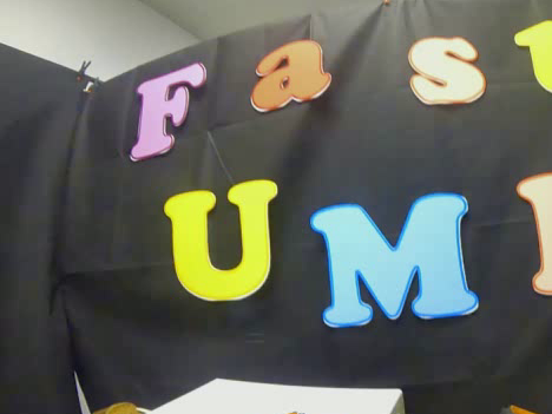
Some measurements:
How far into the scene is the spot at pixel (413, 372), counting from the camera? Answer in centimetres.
62.4

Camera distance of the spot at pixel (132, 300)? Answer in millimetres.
949

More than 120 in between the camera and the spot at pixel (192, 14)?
no

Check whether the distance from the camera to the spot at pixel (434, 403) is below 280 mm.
no

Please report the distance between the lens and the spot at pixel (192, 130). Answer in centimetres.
97.5

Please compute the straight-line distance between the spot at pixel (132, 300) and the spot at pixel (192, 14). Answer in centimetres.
212.5

